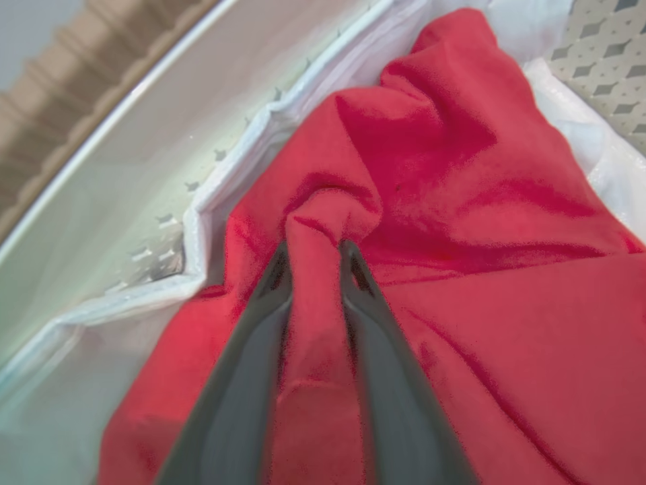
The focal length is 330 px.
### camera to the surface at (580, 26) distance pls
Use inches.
Approximately 5.3 in.

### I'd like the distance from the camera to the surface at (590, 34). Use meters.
Approximately 0.135 m.

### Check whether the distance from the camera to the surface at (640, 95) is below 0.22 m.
Yep.

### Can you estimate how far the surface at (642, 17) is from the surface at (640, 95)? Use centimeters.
Approximately 3.3 cm.

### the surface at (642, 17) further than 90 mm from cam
Yep.

